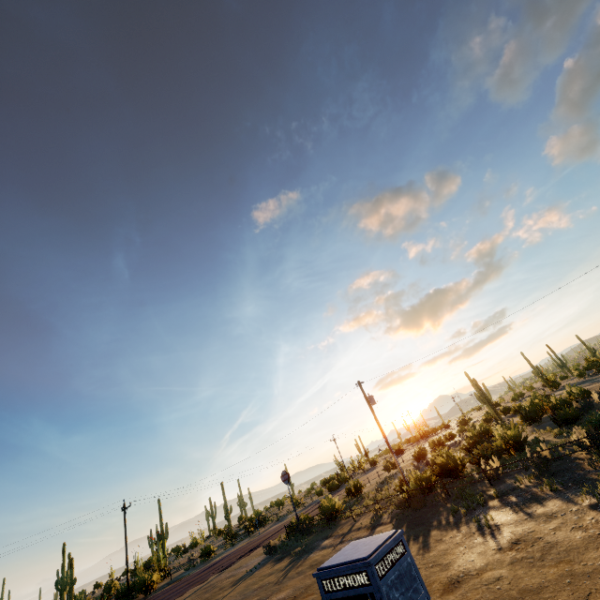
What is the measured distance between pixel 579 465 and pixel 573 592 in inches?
393

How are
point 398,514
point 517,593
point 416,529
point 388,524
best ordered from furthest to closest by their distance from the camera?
point 398,514 > point 388,524 > point 416,529 > point 517,593

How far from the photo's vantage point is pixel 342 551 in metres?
4.53

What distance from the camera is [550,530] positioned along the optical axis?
29.6ft

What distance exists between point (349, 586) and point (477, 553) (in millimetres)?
8704

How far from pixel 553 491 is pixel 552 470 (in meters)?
3.22

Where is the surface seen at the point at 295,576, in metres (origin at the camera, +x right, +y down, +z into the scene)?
(-0.21, 13.58, 14.76)

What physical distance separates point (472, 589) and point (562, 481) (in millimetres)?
7908

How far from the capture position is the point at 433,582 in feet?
29.1

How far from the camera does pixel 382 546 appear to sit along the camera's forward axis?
407 cm

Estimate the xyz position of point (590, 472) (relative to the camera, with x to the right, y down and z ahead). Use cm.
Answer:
(1172, 695, 1212)

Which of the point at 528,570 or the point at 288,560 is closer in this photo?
the point at 528,570

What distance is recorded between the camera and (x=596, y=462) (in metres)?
12.5

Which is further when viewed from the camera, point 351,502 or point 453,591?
point 351,502

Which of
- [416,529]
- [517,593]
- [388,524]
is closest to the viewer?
[517,593]

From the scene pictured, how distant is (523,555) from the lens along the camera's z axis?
8.33 meters

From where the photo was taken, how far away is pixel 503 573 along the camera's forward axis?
7.93m

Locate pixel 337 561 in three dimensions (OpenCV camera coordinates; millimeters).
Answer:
(526, 3617, 4156)

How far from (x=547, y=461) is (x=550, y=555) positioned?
844 cm

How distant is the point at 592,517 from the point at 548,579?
3.21 meters

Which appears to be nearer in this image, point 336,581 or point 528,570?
point 336,581

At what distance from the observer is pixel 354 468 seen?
7506 cm

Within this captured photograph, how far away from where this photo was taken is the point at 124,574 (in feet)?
252
